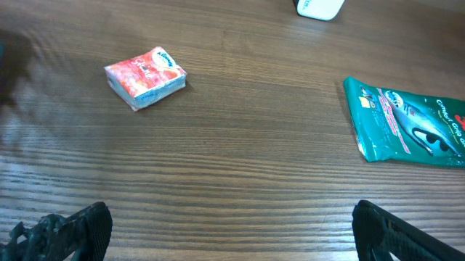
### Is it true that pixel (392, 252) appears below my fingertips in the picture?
yep

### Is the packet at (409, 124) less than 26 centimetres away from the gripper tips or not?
nope

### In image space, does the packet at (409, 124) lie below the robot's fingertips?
nope

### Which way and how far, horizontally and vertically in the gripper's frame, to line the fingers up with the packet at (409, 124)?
right by 26.5 centimetres; down by 7.3 centimetres

